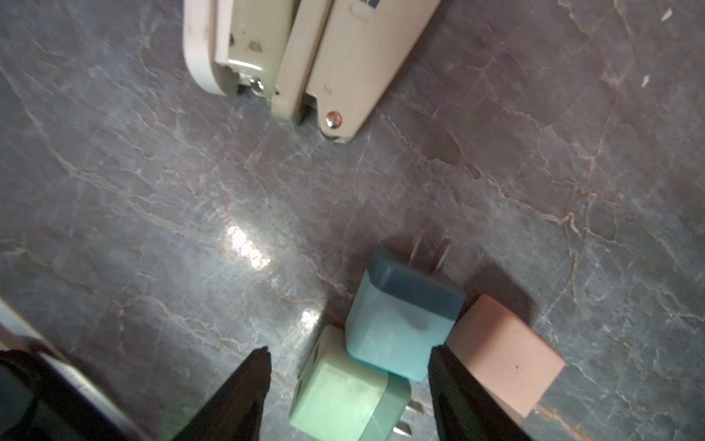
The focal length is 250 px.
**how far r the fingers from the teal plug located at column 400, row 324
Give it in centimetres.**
2.7

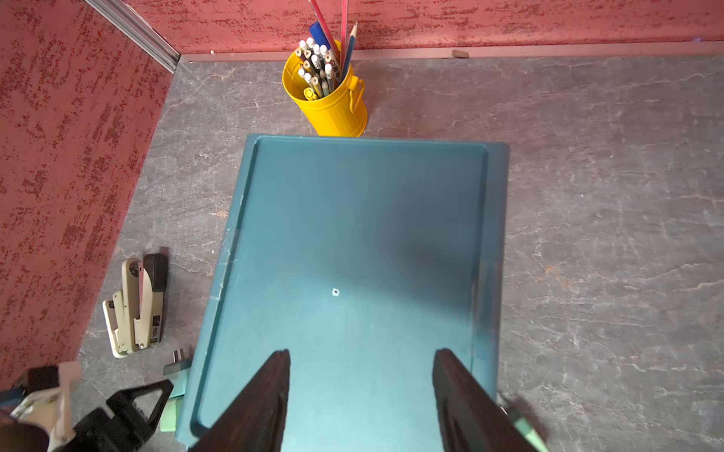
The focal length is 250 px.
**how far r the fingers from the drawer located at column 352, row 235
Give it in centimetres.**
8.1

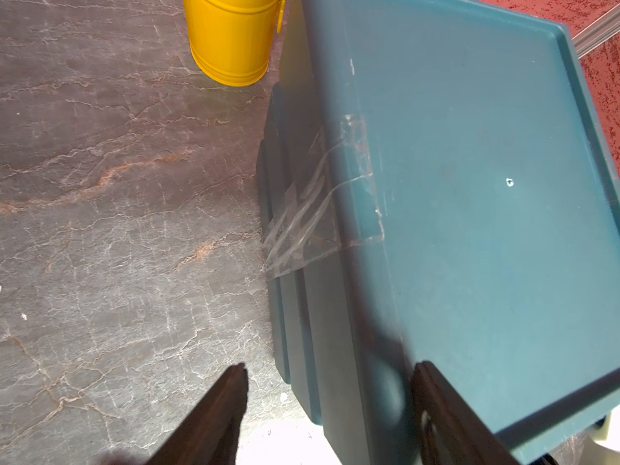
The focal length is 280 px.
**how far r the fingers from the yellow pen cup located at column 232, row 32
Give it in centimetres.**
29.5

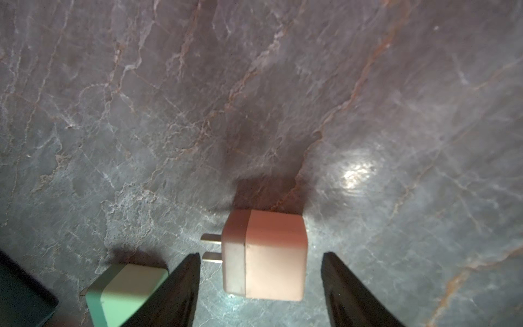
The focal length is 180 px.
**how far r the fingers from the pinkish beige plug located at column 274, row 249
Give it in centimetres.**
1.1

